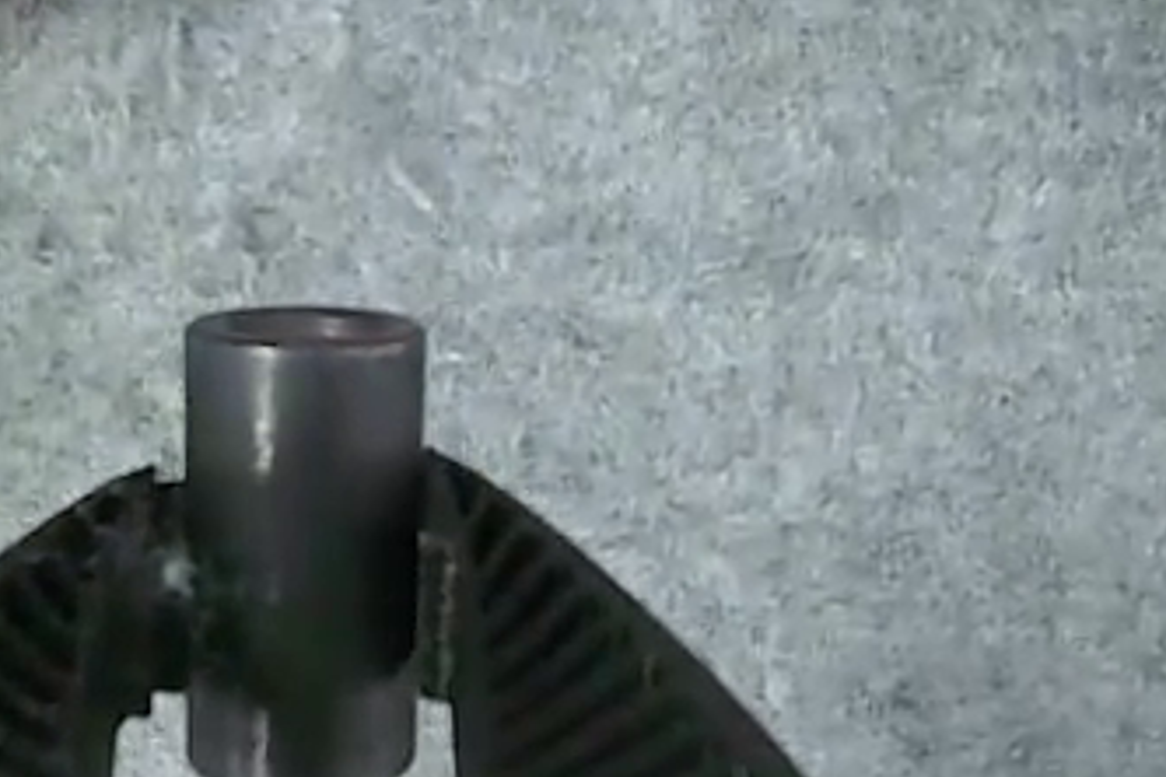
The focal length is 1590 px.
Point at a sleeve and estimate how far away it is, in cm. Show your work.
Position in the image: (299, 421)
Opposite edges: (187, 553), (418, 553)
Apparent size = 418 - 187 = 231 px
Actual size ≈ 1.8 cm
Depth = focal length * actual size / apparent size = 1590 * 1.8 / 231 = 12.4 cm
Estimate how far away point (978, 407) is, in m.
0.26
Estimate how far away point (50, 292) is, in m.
0.26
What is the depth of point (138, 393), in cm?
26.4
